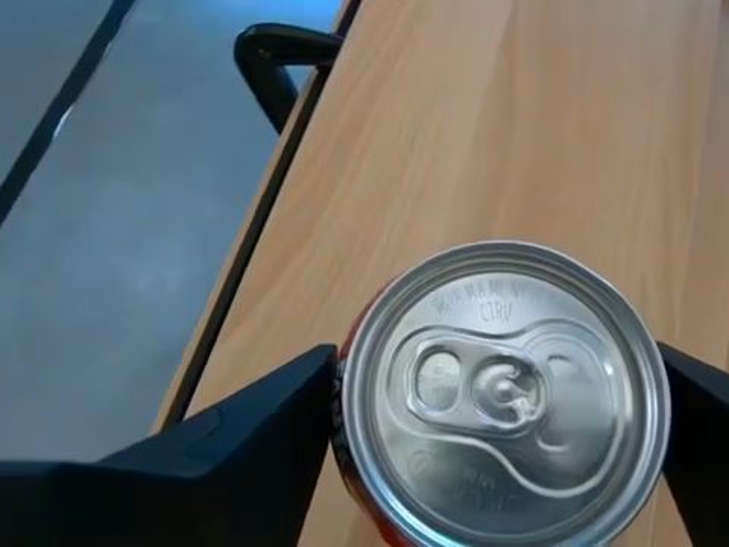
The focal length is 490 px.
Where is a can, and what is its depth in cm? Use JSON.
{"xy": [504, 404], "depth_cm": 8.4}
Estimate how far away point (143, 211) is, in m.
1.295
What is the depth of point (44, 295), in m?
1.230
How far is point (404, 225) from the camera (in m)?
0.238
